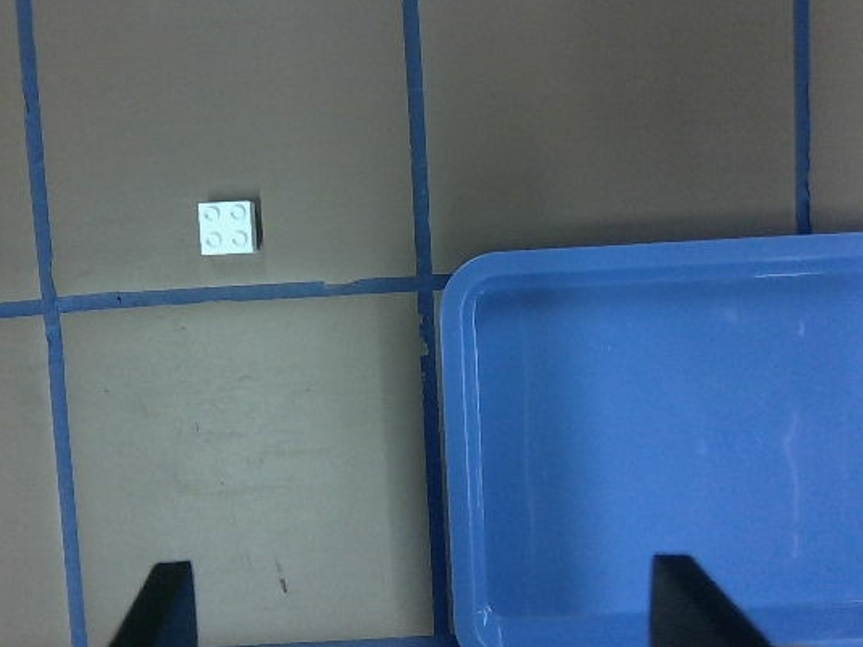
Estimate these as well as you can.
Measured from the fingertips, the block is 35 cm away.
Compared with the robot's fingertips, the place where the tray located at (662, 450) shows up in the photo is higher.
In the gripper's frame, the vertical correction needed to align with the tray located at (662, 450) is 7 cm down.
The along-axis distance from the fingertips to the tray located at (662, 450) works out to 32 cm.
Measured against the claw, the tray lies right.
